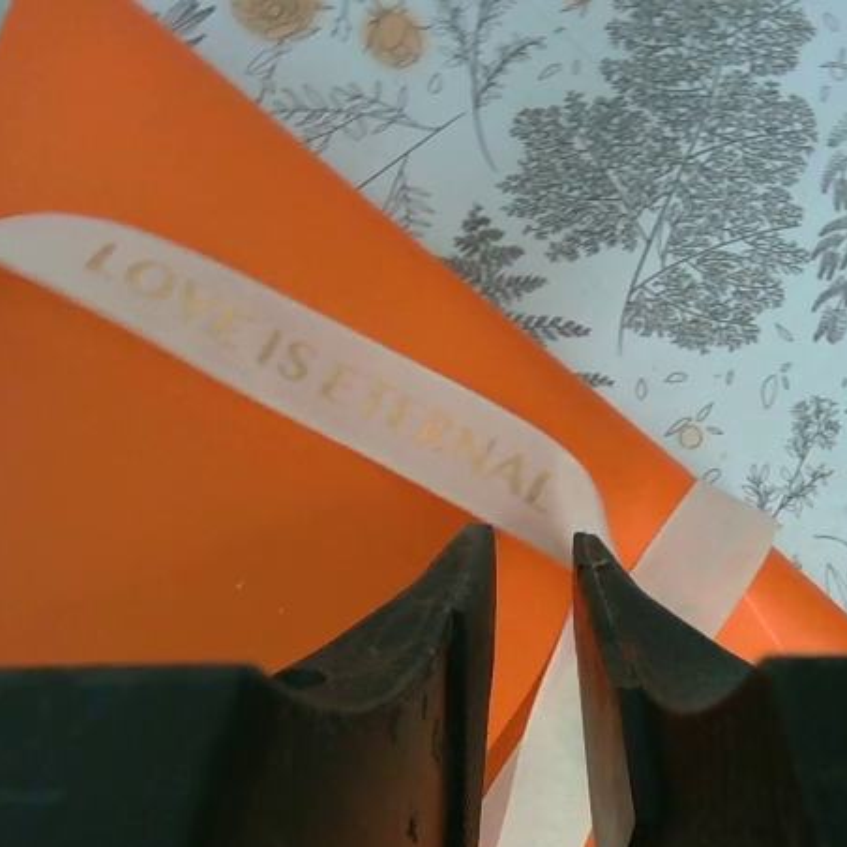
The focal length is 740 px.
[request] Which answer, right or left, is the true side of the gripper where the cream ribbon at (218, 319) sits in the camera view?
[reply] left
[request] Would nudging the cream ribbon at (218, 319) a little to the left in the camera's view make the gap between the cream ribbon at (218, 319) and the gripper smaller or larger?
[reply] larger
